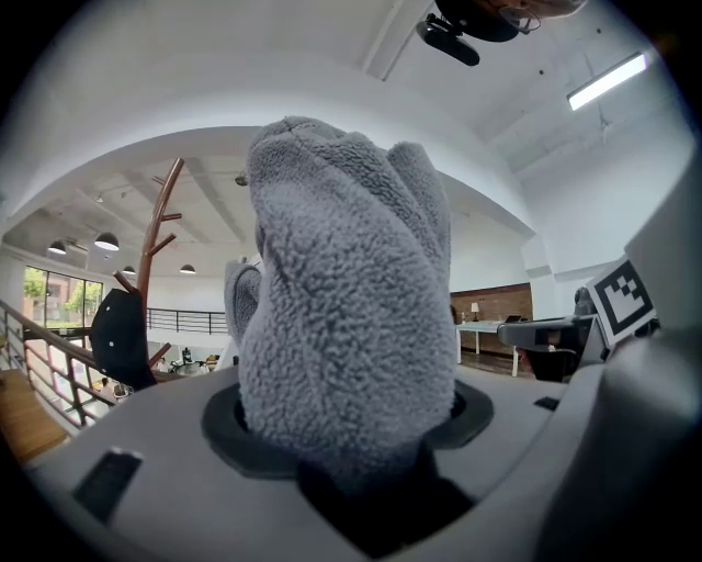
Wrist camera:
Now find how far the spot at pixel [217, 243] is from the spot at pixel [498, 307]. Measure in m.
Roughly 8.050 metres.

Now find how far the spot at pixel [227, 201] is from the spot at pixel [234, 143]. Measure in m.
Roughly 3.576 metres.

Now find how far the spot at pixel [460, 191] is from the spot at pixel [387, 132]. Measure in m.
Roughly 0.762 metres.

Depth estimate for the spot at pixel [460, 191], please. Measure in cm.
Estimated at 114.0 centimetres.

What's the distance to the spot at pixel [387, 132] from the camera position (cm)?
It's 86.1 centimetres away.

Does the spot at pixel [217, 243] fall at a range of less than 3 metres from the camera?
No

